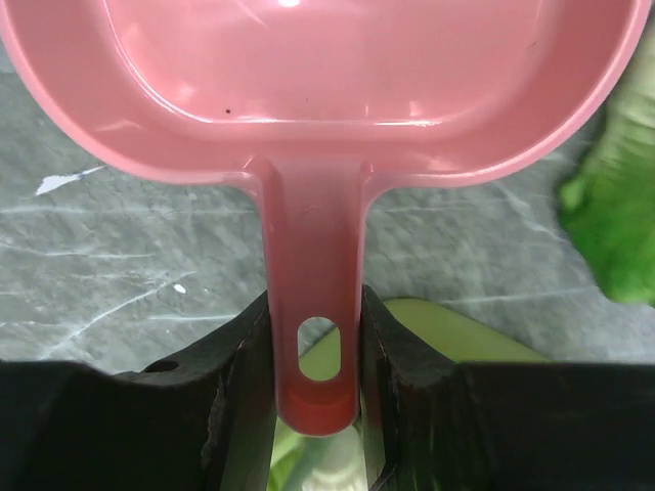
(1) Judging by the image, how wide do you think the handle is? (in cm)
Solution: 2.6 centimetres
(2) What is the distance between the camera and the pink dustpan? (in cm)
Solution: 11.9 centimetres
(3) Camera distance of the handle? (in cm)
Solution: 10.5 centimetres
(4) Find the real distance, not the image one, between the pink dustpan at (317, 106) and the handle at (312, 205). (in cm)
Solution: 3.3 centimetres
